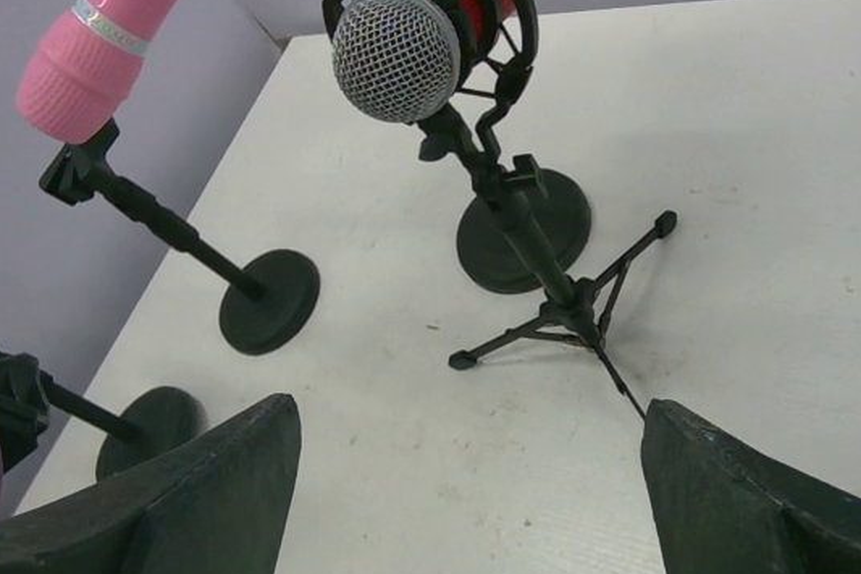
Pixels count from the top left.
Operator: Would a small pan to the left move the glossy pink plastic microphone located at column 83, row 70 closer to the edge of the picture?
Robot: No
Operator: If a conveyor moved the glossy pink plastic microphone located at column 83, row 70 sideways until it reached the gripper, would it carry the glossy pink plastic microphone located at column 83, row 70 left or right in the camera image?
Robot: Right
